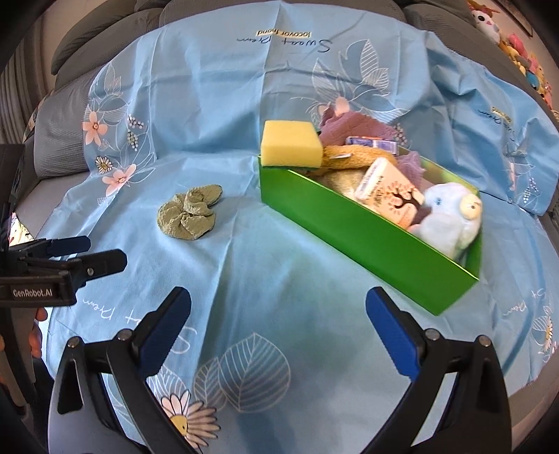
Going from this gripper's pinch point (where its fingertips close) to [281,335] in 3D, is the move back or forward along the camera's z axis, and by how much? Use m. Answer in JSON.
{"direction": "forward", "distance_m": 0.038}

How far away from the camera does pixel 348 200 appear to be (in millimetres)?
184

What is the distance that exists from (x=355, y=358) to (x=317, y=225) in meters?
0.144

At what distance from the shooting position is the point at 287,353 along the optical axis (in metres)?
0.156

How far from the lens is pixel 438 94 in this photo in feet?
0.948

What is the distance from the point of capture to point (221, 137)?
1.230 feet

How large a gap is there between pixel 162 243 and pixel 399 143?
0.443 meters

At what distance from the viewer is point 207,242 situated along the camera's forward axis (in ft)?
0.803

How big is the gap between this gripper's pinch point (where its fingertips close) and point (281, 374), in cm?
8.1

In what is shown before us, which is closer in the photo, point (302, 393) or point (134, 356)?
point (134, 356)

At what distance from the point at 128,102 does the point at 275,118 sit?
1.194 ft

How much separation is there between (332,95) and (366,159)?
0.184m

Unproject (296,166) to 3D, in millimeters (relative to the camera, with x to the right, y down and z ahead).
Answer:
(16, -64, 216)

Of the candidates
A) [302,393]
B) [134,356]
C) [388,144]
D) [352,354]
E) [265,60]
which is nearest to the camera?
[134,356]

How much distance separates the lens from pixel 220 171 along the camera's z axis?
14.23 inches

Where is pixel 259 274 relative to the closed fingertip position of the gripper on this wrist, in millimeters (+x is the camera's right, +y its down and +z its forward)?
(-23, 10, 84)

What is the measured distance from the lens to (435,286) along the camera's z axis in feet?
0.502

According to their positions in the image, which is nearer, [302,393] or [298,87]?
[302,393]

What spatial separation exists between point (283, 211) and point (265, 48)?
0.972 feet

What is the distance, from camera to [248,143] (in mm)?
383

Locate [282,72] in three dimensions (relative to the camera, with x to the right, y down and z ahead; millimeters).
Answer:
(3, -264, 294)

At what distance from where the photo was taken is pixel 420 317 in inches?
6.61

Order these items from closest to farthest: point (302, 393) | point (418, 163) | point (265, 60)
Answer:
point (302, 393) → point (418, 163) → point (265, 60)

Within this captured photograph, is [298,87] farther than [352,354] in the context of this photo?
Yes

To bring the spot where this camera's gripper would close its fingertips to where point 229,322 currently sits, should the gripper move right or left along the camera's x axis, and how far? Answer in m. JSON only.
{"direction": "left", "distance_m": 0.047}

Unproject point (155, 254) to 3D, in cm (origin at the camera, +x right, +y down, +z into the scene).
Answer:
(-15.6, 3.3, 23.3)

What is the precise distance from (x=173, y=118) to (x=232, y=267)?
0.349 meters
